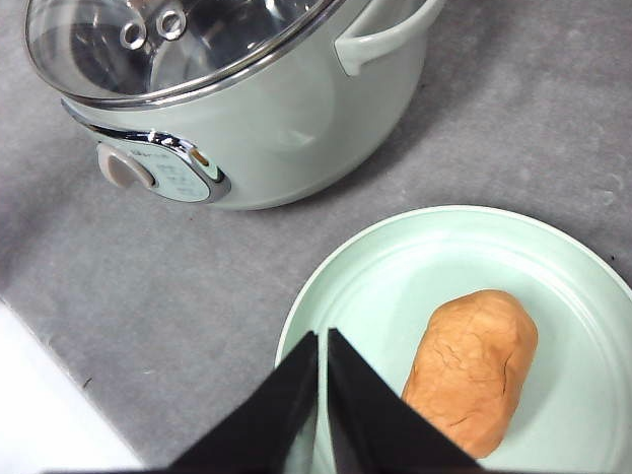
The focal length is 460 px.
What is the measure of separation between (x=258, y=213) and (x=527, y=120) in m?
0.202

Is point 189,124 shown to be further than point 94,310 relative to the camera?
No

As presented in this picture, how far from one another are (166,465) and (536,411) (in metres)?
0.224

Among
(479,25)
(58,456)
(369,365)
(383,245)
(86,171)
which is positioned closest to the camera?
(369,365)

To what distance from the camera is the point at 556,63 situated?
324 millimetres

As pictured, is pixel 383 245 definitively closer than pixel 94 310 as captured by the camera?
Yes

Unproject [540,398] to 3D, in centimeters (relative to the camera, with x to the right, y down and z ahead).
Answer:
(11.9, 8.5, 24.3)

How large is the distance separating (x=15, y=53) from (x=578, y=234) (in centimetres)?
63.1

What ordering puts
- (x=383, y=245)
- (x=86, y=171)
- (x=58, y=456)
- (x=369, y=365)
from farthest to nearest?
1. (x=86, y=171)
2. (x=58, y=456)
3. (x=383, y=245)
4. (x=369, y=365)

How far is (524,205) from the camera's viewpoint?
0.291m

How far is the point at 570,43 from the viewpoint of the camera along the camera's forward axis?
32.7 cm

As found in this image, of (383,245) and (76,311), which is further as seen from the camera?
(76,311)

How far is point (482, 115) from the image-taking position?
0.325 m

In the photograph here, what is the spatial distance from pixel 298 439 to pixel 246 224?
277 mm

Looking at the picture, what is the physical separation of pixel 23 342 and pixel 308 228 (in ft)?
0.815

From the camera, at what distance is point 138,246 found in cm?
37.5

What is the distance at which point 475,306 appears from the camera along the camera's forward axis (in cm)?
22.2

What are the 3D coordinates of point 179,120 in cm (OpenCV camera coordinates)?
(-7.1, -6.0, 23.9)

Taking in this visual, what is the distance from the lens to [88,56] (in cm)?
31.3

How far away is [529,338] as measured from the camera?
0.716ft

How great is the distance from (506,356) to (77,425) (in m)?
0.291

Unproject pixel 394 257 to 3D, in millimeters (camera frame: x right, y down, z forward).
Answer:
(50, 13, 293)

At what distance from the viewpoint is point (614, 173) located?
281mm
